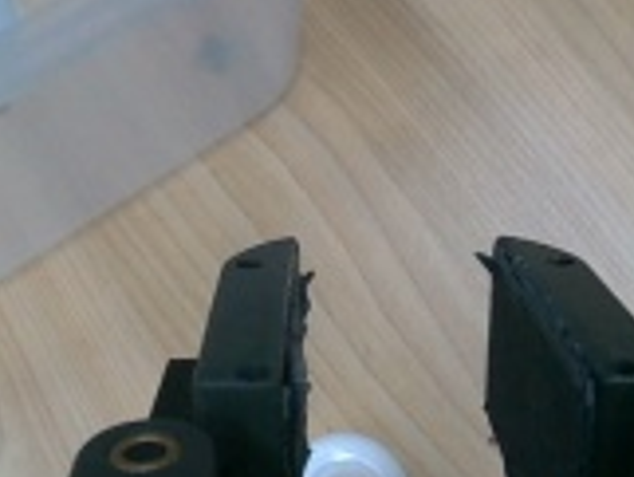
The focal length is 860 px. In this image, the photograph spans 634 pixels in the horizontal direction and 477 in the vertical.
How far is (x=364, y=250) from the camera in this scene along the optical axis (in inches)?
10.18

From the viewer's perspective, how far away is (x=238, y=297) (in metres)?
0.092

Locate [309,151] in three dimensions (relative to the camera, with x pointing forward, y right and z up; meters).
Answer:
(0.267, -0.002, 0.027)

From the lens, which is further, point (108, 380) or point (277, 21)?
point (108, 380)

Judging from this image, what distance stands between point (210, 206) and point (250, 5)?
73 mm

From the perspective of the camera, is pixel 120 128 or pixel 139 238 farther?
pixel 139 238

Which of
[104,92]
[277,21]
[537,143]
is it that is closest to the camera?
[104,92]

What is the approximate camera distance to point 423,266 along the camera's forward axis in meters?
0.257

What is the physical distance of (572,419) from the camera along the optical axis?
7.6 cm

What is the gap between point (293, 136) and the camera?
0.880 feet

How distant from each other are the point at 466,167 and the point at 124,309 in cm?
11.3

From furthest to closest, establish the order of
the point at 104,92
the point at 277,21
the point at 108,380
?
the point at 108,380 > the point at 277,21 > the point at 104,92

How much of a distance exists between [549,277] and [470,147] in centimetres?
18.0

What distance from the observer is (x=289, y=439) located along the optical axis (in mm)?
77

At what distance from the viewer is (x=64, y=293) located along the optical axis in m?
0.253

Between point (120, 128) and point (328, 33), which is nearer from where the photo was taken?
point (120, 128)

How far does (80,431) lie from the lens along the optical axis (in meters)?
0.242

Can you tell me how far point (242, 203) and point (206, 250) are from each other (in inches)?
0.71

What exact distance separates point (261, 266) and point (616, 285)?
18.2 cm

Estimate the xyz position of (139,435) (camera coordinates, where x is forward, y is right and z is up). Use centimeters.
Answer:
(7.2, -1.5, -1.7)

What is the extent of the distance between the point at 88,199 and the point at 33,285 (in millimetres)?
33

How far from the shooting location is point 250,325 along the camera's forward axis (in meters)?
0.086

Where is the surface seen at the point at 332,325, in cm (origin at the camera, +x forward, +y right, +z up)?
(25.2, 0.5, -2.6)
